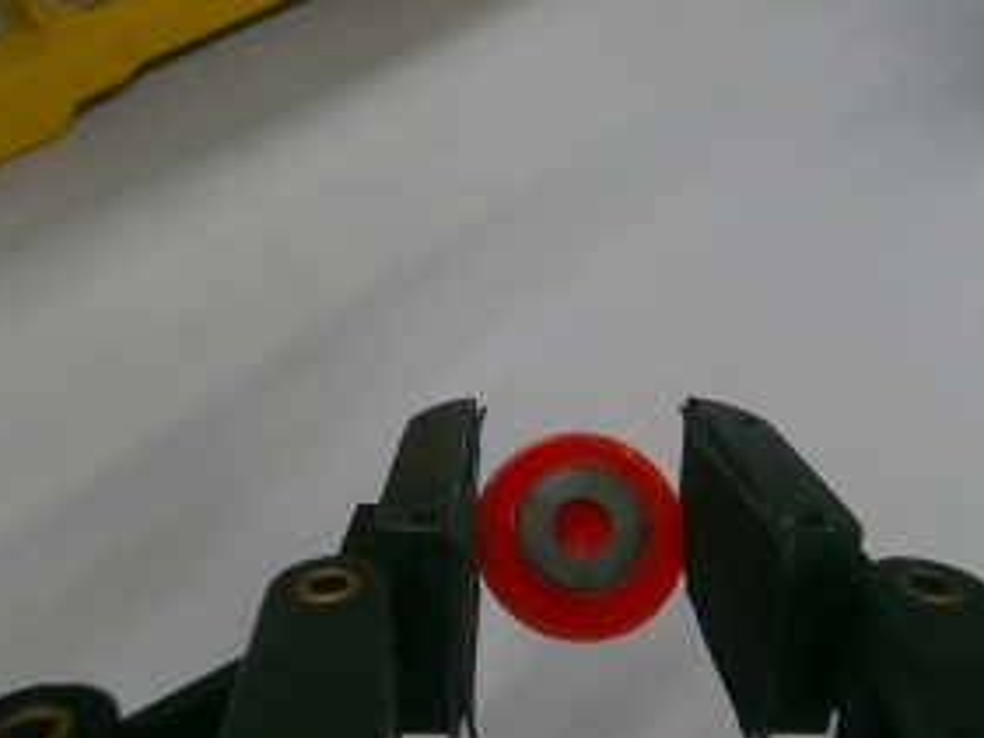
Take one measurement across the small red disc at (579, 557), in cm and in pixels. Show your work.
Real size ≈ 2.4 cm
Edge pixels: (579, 435), (579, 641)
Size in the image = 641 - 435 = 206 px
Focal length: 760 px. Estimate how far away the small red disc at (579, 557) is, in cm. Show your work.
Depth = focal length · real size / size in the image = 760 · 2.4 / 206 = 8.9 cm
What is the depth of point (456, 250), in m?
0.224
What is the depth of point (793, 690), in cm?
7.6
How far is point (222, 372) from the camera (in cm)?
19.6
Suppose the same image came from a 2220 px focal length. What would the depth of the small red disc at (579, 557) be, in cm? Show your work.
Depth = focal length · real size / size in the image = 2220 · 2.4 / 206 = 25.9 cm
